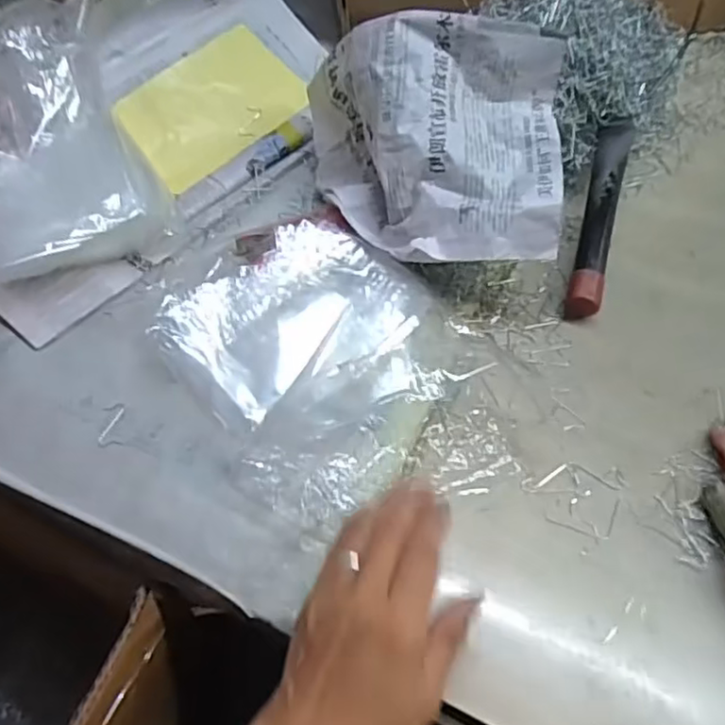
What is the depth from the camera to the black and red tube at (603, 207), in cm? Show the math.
Edges: (619, 120), (579, 319)
Physical span across the line of sight ≈ 16.6 cm
Span in pixels = √((619 − 579)² + (319 − 120)²) = 203 px
Focal length ≈ 650 px
Depth = focal length × physical span / span in pixels = 650 × 16.6 / 203 = 53.2 cm
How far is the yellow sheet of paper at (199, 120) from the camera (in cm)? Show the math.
Edges: (142, 152), (279, 58)
Physical span across the line of sight ≈ 16.2 cm
Span in pixels = √((279 − 142)² + (152 − 58)²) = 166 px
Depth = focal length × physical span / span in pixels = 650 × 16.2 / 166 = 63.4 cm
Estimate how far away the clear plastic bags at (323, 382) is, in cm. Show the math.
Edges: (212, 265), (403, 472)
Physical span across the line of sight ≈ 20.9 cm
Span in pixels = √((403 − 212)² + (472 − 265)²) = 282 px
Depth = focal length × physical span / span in pixels = 650 × 20.9 / 282 = 48.2 cm
